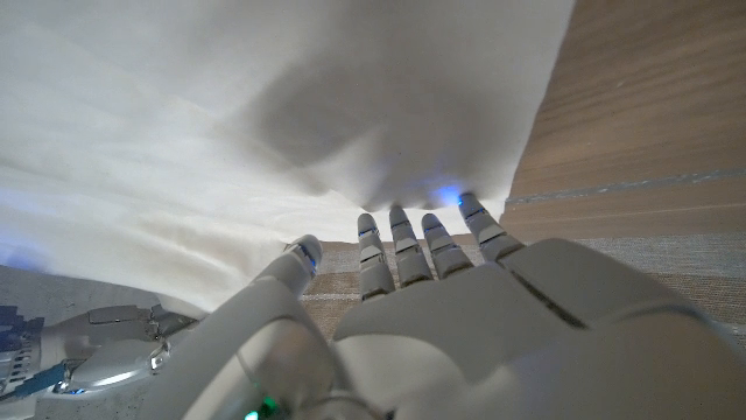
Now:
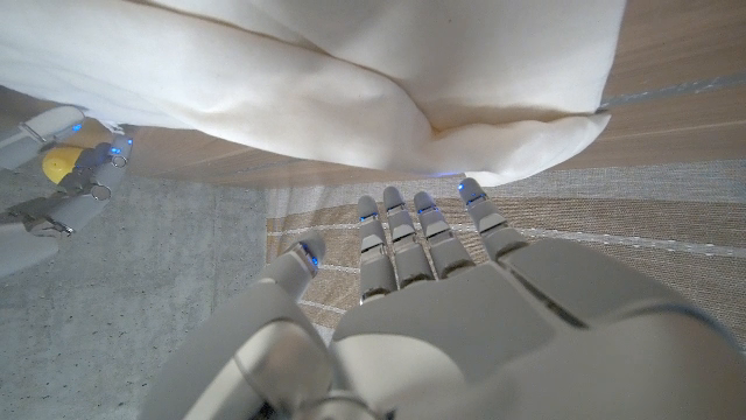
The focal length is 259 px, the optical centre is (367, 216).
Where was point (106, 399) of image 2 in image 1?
out of view
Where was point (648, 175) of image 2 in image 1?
[636, 248]
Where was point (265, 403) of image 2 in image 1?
on the gripper
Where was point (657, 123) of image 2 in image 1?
[651, 205]
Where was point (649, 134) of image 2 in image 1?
[640, 214]
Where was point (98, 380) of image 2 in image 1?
out of view
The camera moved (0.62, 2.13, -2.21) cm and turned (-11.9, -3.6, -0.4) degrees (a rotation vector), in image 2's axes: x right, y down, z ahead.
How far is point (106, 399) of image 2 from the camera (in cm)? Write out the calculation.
Match in image 1: out of view, so can't triangulate
Depth by eye ≈ 70.2 cm
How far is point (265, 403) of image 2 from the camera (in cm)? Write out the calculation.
Match in image 1: it moves with the camera, so can't triangulate
Depth by eye ≈ 5.3 cm
